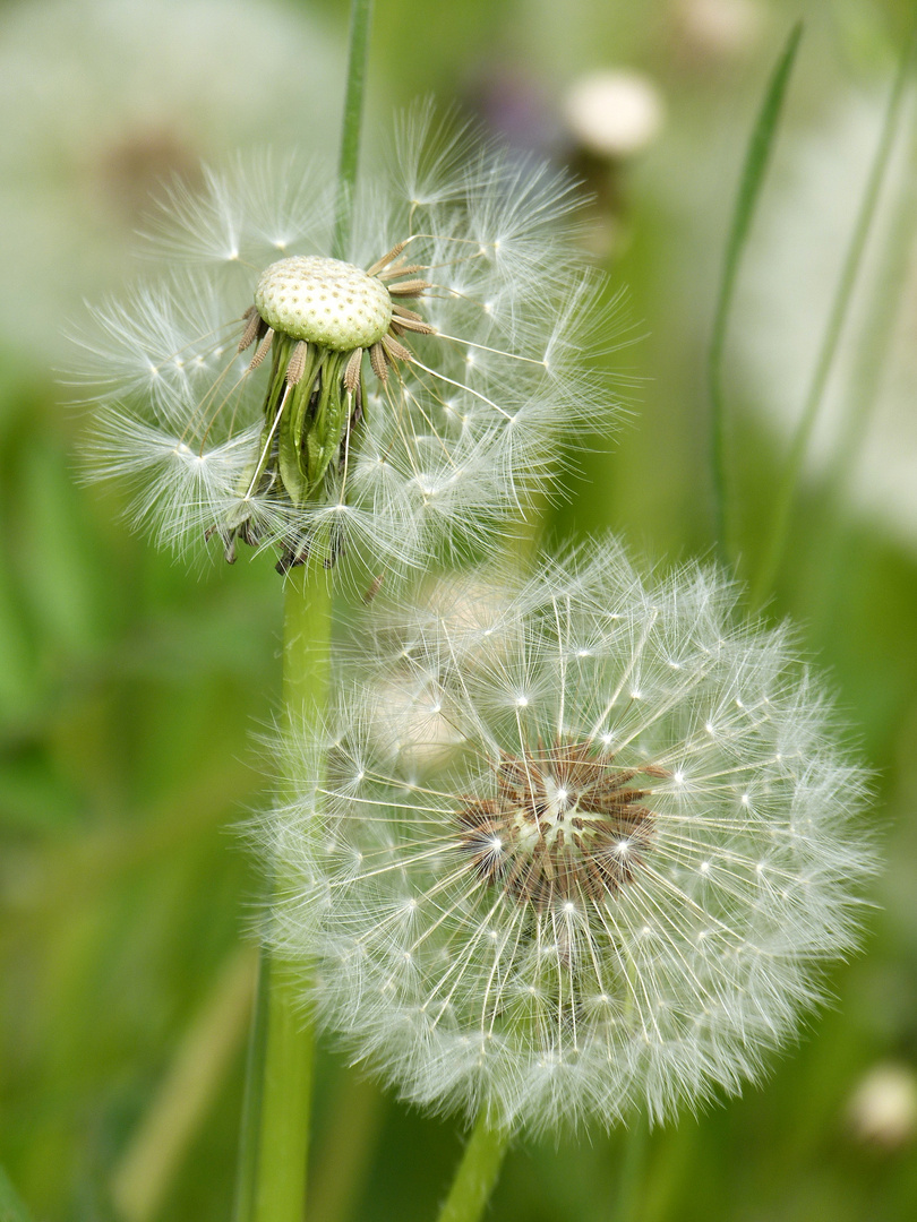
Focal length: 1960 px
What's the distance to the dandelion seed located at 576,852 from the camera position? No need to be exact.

14 cm.

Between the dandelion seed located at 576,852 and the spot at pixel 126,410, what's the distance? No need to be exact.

5 cm.

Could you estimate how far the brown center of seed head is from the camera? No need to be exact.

14 cm.

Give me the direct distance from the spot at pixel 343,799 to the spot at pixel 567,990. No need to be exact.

2 cm.

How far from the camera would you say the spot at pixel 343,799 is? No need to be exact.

14 cm.

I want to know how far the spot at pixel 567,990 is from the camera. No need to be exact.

14 cm.

